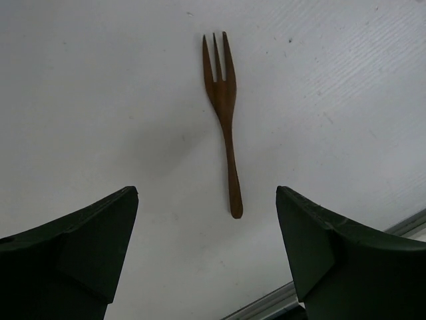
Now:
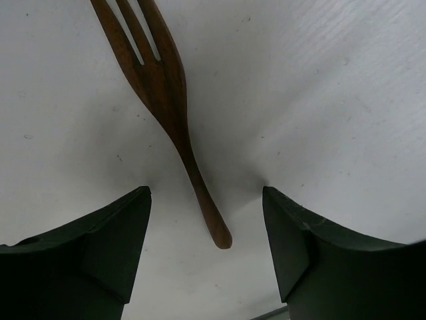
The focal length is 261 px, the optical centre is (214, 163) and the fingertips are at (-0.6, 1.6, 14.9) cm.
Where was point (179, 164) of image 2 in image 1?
[221, 145]
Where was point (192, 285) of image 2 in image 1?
[202, 259]
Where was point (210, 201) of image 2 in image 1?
[235, 172]
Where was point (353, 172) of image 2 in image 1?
[324, 163]
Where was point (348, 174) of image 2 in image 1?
[321, 164]
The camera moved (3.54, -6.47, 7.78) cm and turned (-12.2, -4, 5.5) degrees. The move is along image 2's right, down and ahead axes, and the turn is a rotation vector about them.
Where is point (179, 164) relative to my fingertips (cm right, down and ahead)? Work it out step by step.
Same point in image 1: (221, 145)
Lens distortion: small
With the camera's turn undone = (221, 145) rotated by (12.2, 4, -5.5) degrees = (235, 86)
Parallax in y = 86 - 164 = -78 px
Pixels from centre = 86 - 163 = -77 px
Depth = (focal length × move down - pixels from centre × move ahead) / parallax = (261 × (-6.47) - (-77) × 7.78) / (-78) = (-1688.67 - (-599.06)) / (-78) = -1089.61 / (-78) = 14.0 cm
Right of the camera = (x - centre x) × depth / focal length = (179 - 214) × 14.0 / 261 = -1.9 cm
Down from the camera = (y - centre y) × depth / focal length = (164 - 163) × 14.0 / 261 = 0.1 cm
Offset = (right, down, depth) - fingertips = (-1.9, 0.1, 14.0) - (-0.6, 1.6, 14.9) = (-1.3, -1.5, -0.9) cm
Is that point where the fingertips would close? maybe
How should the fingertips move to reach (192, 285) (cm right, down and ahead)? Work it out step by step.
Same point in image 1: (202, 259)
Lens distortion: small
With the camera's turn undone = (202, 259) rotated by (12.2, 4, -5.5) degrees = (227, 200)
Parallax in y = 200 - 285 = -85 px
Pixels from centre = 200 - 163 = 37 px
Depth = (focal length × move down - pixels from centre × move ahead) / parallax = (261 × (-6.47) - 37 × 7.78) / (-85) = (-1688.67 - 287.86) / (-85) = -1976.53 / (-85) = 23.3 cm
Right of the camera = (x - centre x) × depth / focal length = (192 - 214) × 23.3 / 261 = -2.0 cm
Down from the camera = (y - centre y) × depth / focal length = (285 - 163) × 23.3 / 261 = 10.9 cm
Offset = (right, down, depth) - fingertips = (-2.0, 10.9, 23.3) - (-0.6, 1.6, 14.9) = (-1.4, 9.3, 8.4) cm
Is that point where the fingertips would close? no
